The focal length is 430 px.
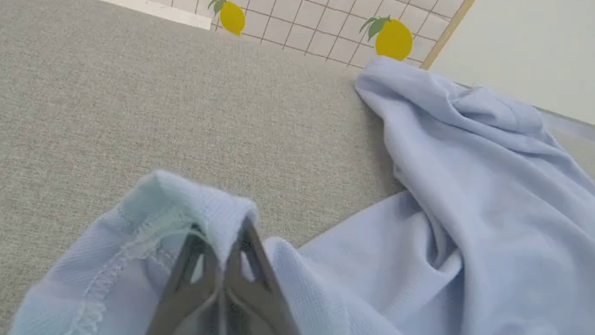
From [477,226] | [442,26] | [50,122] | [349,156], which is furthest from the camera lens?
[442,26]

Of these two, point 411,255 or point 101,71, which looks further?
point 101,71

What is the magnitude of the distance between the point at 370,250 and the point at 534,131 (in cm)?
19.5

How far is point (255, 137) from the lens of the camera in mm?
288

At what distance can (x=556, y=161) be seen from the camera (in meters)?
0.358

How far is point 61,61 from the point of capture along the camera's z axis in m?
0.277

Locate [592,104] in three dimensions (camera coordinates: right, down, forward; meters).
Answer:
(0.804, -0.171, 1.356)

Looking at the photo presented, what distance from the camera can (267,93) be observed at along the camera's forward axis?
339 millimetres

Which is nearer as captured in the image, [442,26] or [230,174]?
[230,174]

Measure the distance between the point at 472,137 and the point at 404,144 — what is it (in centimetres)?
6.2

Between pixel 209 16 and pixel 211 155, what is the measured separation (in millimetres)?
710

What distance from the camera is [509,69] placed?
1258 millimetres

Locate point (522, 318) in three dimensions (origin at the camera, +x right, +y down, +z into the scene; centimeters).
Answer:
(11.4, 7.8, 23.9)

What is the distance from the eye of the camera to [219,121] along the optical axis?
28.7 cm

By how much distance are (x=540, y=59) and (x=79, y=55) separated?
48.75 inches

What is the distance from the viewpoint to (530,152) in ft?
1.150

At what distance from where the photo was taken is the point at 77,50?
0.293 meters

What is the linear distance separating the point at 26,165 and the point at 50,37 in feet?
0.449

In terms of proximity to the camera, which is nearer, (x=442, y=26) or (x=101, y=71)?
(x=101, y=71)

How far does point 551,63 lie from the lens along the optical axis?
4.115 ft

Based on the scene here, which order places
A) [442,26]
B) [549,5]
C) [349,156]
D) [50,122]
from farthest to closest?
[549,5] → [442,26] → [349,156] → [50,122]

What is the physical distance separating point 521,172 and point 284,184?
0.168 m

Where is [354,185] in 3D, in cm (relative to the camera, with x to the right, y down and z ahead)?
(3.5, 1.2, 28.8)
